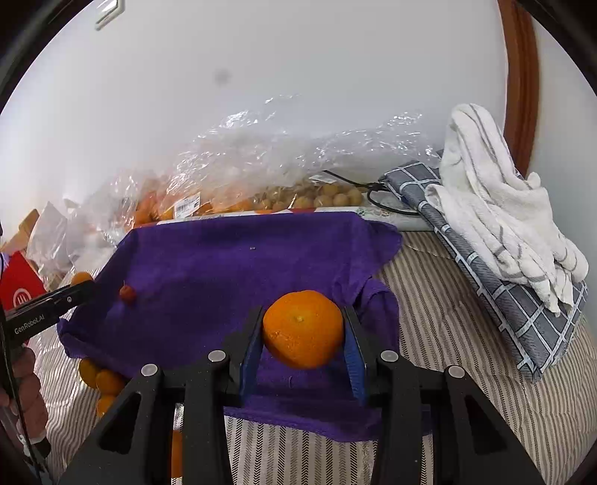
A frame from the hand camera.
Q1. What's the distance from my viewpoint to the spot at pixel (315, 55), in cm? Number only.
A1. 25.9

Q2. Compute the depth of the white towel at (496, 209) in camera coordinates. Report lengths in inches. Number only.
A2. 6.6

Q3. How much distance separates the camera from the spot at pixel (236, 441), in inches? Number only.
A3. 4.6

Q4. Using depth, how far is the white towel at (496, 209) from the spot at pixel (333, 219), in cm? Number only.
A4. 18.3

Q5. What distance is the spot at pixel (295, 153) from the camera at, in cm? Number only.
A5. 29.7

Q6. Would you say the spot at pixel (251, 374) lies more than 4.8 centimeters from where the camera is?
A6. yes

